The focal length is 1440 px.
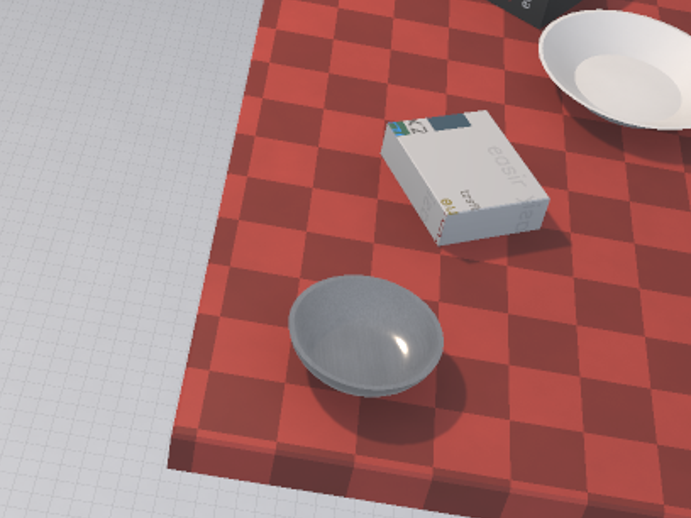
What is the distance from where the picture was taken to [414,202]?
912 mm

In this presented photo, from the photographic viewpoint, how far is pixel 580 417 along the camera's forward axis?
2.646 ft

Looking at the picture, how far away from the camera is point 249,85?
0.979m

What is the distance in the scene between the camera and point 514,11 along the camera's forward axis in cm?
109.5

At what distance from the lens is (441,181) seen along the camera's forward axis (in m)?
0.894

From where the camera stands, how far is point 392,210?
0.909m

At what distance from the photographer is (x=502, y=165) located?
916 mm

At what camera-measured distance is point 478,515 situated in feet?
2.548

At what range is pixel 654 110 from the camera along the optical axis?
102.9 cm

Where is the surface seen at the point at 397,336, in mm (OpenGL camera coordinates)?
(29, -44, -821)
